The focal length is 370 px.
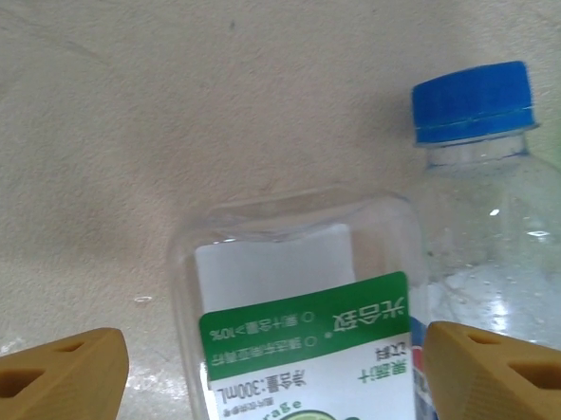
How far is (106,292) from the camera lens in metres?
0.12

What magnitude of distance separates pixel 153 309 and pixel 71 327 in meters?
0.03

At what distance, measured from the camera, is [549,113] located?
0.463 ft

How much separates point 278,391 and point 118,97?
0.307 feet

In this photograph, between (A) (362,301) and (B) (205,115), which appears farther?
(B) (205,115)

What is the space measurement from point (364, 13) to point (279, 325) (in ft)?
0.33

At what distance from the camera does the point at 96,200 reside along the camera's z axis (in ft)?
0.37

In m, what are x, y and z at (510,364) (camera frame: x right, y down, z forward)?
(0.043, 0.029, 0.071)

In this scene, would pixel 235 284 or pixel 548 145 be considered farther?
pixel 548 145

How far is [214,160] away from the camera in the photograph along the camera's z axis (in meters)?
0.12

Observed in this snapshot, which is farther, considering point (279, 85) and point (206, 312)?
point (279, 85)

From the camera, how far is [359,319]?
9.2 centimetres

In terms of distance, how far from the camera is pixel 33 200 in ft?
0.35

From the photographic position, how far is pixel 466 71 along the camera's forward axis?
0.10m

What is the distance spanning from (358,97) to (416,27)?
3.1 centimetres

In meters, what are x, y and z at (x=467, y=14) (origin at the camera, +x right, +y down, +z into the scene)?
(0.064, -0.067, 0.128)

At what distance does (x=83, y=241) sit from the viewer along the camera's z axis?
11.3cm
